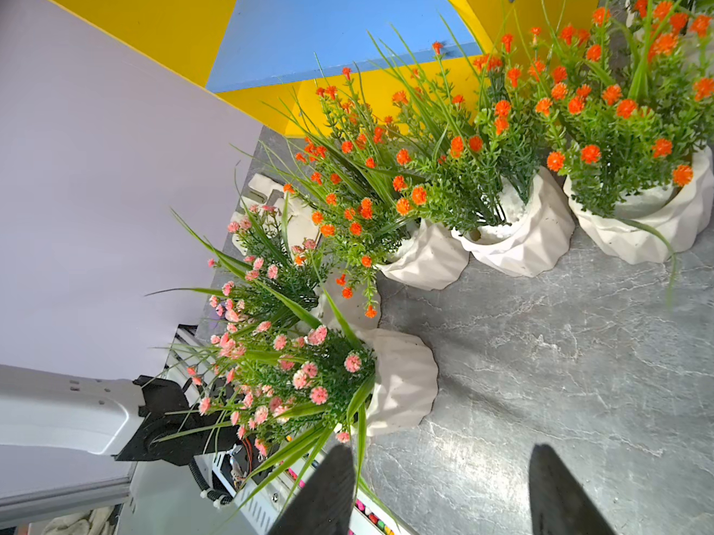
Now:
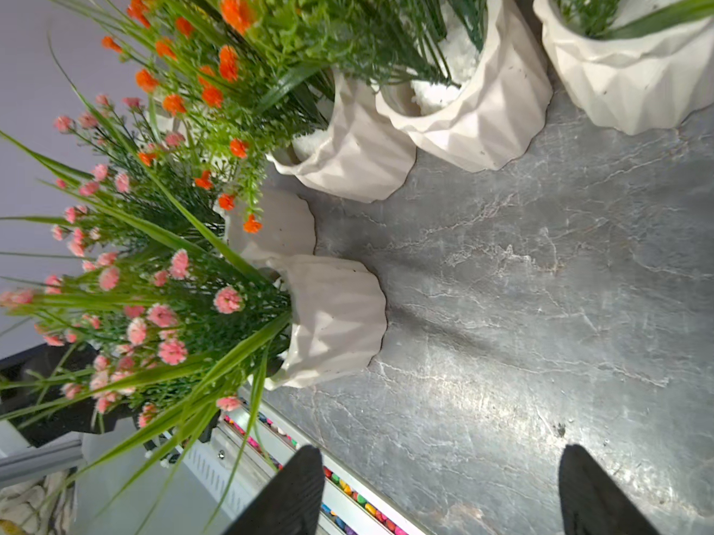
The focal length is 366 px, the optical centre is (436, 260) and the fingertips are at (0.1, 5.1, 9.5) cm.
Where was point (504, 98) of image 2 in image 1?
[541, 236]
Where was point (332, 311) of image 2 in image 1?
[402, 375]
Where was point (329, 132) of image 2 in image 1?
[414, 245]
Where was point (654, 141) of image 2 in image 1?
[648, 270]
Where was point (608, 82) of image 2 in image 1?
[611, 238]
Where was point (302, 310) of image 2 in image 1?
[383, 373]
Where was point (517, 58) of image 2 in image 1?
[552, 212]
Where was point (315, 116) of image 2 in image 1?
[406, 234]
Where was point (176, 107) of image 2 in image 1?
[328, 232]
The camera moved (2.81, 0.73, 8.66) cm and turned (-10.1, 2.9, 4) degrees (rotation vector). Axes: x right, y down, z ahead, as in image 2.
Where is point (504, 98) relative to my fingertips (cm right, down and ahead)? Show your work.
Match in image 1: (541, 236)
Lens distortion: small, but non-square pixels can throw off triangulation
Depth by eye: about 18.8 cm
Right of the camera: about 3.5 cm
Down from the camera: about -7.8 cm
From the fingertips = (right, down, depth) - fingertips = (3.5, -7.8, 18.8) - (0.1, 5.1, 9.5) = (3.4, -12.9, 9.3) cm
Between the fingers? no
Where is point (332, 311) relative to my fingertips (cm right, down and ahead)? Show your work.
Match in image 1: (402, 375)
Lens distortion: small
Without the rotation = (402, 375) rotated by (10.1, -2.9, -4) degrees = (391, 310)
Shift in x = 391 - 332 = 59 px
Pixels from centre = 391 - 436 = -45 px
Depth = (focal length * move right - pixels from centre * move ahead) / shift = (366 * 2.81 - (-45) * 8.66) / 59 = (1028.46 - (-389.7)) / 59 = 1418.16 / 59 = 24.0 cm
Right of the camera: about -6.9 cm
Down from the camera: about 3.1 cm
From the fingertips = (right, down, depth) - fingertips = (-6.9, 3.1, 24.0) - (0.1, 5.1, 9.5) = (-7.0, -2.0, 14.5) cm
Between the fingers? no
